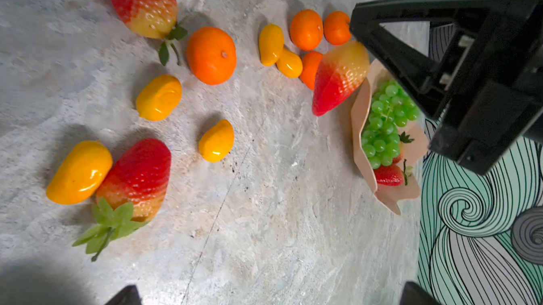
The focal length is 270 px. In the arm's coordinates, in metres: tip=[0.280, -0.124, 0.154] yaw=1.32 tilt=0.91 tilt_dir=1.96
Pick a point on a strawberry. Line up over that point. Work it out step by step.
Strawberry: at (337, 80)
Where the gripper would land: (142, 224)
Error right in the image: about 0.105 m
Error up in the image: about 0.092 m
Image right, in the arm's axes = (cos(yaw), sin(yaw)) = (cos(1.32), sin(1.32)) = (0.248, 0.969)
Image up, in the arm's axes = (-sin(yaw), cos(yaw)) = (-0.969, 0.248)
Move = error right * image right + error up * image up = 0.105 * (0.248, 0.969) + 0.092 * (-0.969, 0.248) = (-0.063, 0.125) m
New position = tip + move = (0.280, -0.124) + (-0.063, 0.125) = (0.217, 0.001) m
Distance to move = sqrt((-0.063)^2 + 0.125^2) = 0.140 m
Lined up before moving (within 0.02 m)? 0.140 >= 0.02, so no
